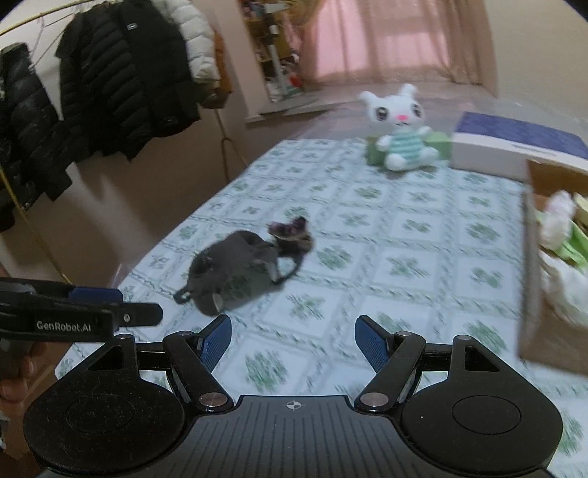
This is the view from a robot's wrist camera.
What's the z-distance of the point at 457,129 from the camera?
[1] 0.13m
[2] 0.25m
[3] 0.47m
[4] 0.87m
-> [3] 0.47m
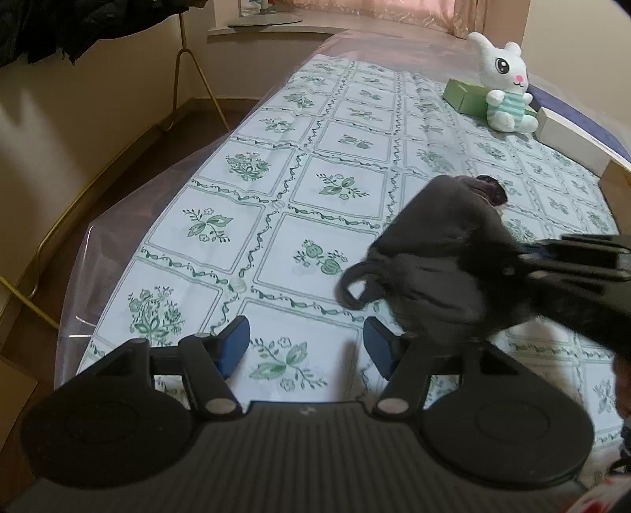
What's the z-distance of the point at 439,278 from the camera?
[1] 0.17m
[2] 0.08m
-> [1] 0.17m
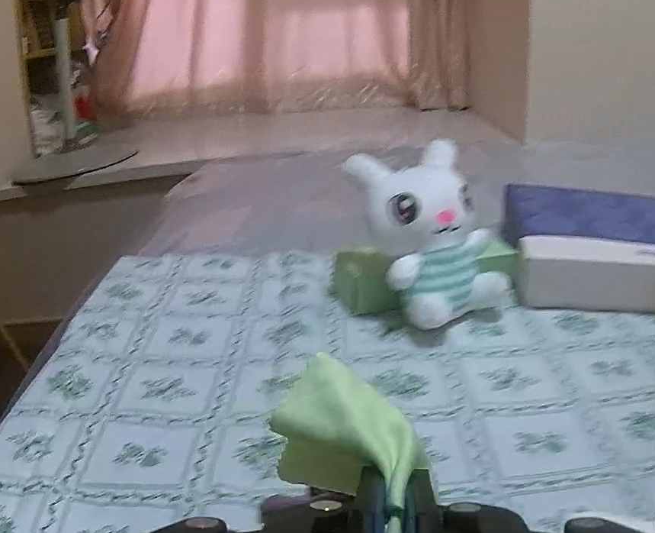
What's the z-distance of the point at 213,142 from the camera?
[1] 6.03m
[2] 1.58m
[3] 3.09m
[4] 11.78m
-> [2] 1.58m
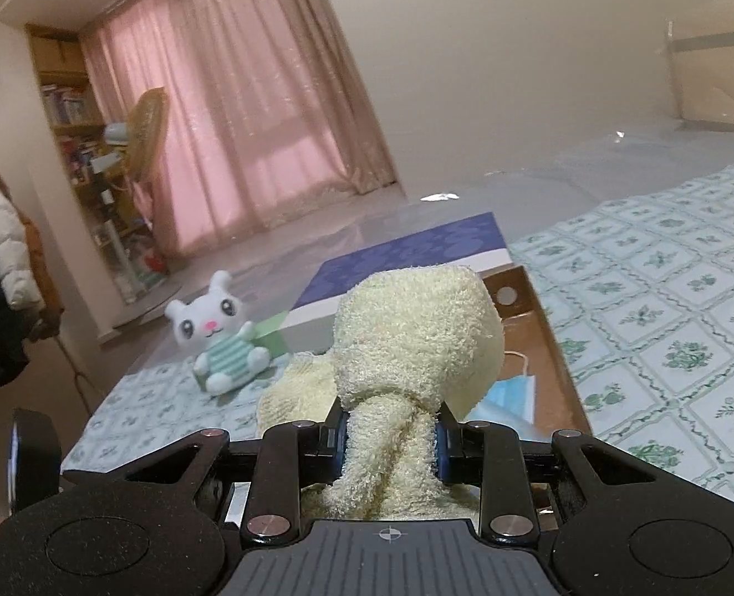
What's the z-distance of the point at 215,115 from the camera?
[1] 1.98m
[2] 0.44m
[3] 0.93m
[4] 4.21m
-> [1] 1.98m
